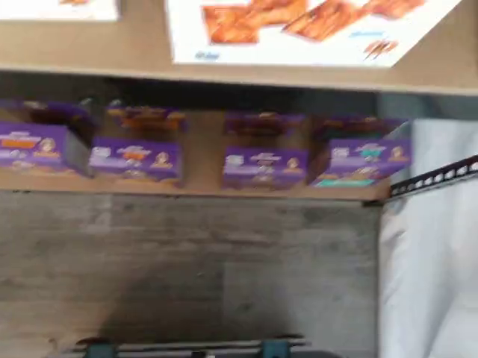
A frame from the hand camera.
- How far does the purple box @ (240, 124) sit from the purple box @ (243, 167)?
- 6.4 in
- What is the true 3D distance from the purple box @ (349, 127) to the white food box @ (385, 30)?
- 24.8 in
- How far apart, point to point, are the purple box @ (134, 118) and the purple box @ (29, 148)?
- 8.1 in
